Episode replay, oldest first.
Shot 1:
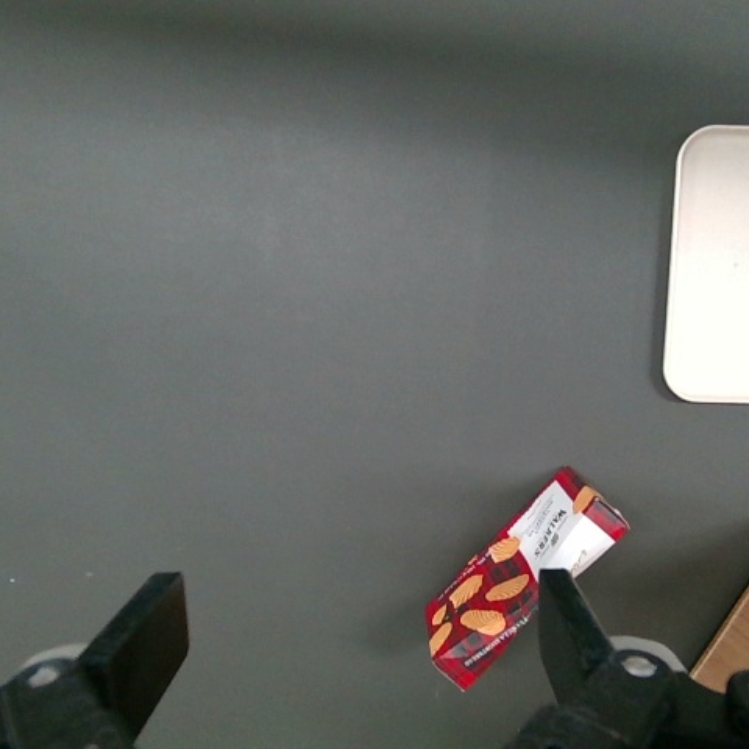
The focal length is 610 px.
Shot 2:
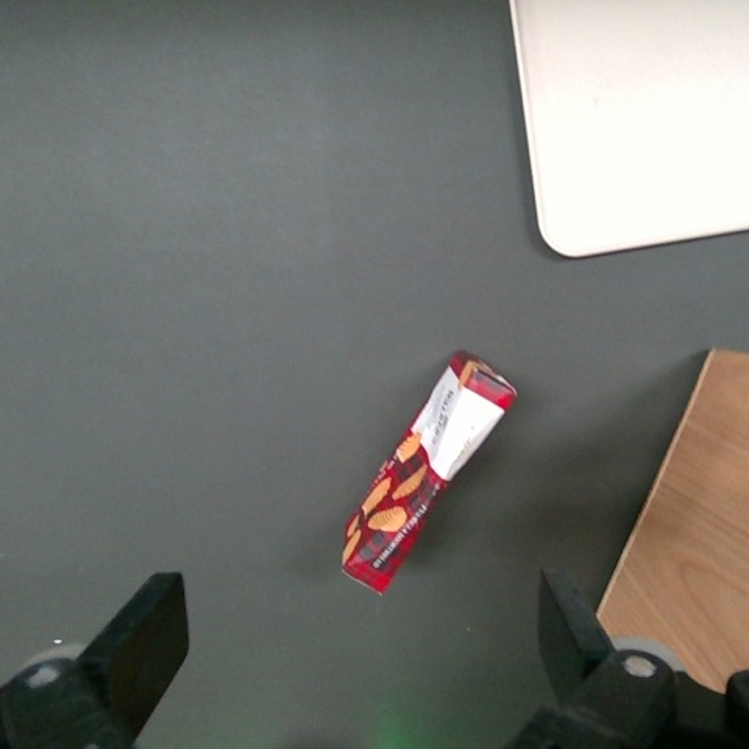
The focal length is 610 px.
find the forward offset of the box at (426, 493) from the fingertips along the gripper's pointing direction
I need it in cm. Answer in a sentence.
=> The along-axis distance from the fingertips to the box at (426, 493) works out to 32.0 cm.
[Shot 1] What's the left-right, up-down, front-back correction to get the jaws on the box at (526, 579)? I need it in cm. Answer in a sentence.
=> For the tool tip to get to the box at (526, 579), move it 12.7 cm right, 18.8 cm down and 35.8 cm forward.
